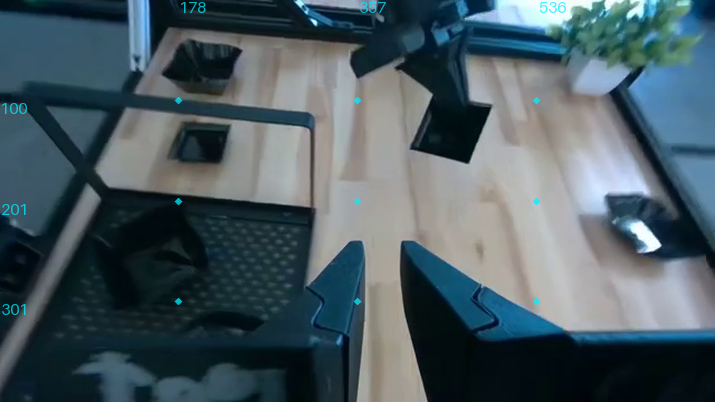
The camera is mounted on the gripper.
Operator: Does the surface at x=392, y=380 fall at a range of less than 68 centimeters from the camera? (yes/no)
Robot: Yes.
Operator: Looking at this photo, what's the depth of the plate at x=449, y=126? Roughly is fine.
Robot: 36 centimeters.
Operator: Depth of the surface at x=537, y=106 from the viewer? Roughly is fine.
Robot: 56 centimeters.
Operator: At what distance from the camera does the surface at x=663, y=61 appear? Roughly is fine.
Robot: 49 centimeters.
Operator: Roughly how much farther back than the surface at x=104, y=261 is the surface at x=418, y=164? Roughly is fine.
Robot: 14 centimeters.
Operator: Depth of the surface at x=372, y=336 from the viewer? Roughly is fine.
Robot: 35 centimeters.
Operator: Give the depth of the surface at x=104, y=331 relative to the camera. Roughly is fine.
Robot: 32 centimeters.
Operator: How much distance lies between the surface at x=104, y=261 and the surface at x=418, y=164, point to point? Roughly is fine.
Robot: 36 centimeters.
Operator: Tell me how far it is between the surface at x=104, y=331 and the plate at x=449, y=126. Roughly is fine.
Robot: 37 centimeters.
